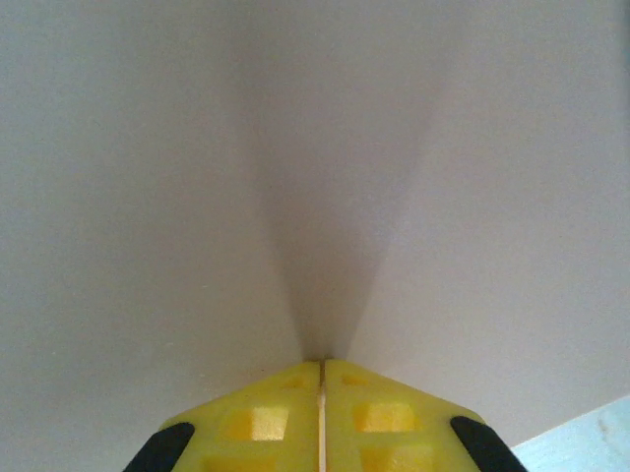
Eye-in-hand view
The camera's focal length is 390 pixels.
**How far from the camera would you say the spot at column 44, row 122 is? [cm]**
5.6 centimetres

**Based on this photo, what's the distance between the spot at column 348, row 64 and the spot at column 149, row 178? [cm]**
3.7 centimetres

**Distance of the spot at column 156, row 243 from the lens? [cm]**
6.8 centimetres

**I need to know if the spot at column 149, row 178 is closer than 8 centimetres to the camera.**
Yes

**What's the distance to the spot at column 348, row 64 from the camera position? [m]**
0.061 metres

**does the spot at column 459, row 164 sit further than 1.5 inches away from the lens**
Yes

